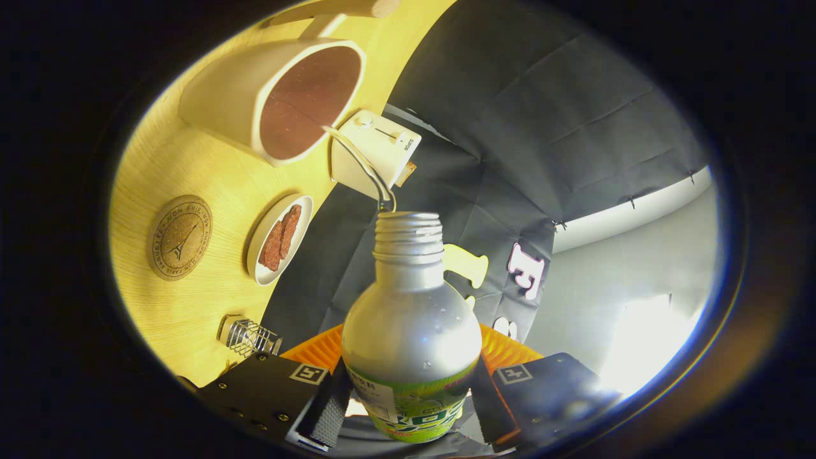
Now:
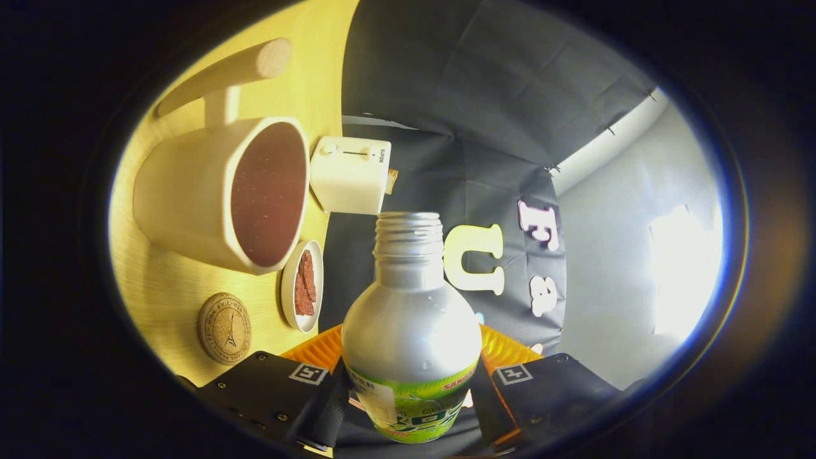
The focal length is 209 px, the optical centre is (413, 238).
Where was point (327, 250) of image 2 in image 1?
[317, 219]
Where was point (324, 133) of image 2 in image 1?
[365, 107]
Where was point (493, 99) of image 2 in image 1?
[533, 138]
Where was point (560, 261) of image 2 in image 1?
[531, 311]
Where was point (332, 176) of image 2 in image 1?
[355, 148]
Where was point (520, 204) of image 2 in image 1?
[516, 246]
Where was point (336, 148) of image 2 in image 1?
[370, 122]
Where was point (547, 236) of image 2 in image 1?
[528, 284]
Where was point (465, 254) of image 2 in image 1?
[446, 272]
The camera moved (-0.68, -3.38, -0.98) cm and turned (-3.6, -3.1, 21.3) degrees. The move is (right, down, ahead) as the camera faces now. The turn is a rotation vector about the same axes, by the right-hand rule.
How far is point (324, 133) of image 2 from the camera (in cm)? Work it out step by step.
Same point in image 1: (365, 107)
Lens distortion: too large to triangulate
Depth ≈ 38.9 cm
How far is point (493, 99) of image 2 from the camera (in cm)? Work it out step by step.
Same point in image 1: (533, 138)
Lens distortion: too large to triangulate
Depth ≈ 76.1 cm
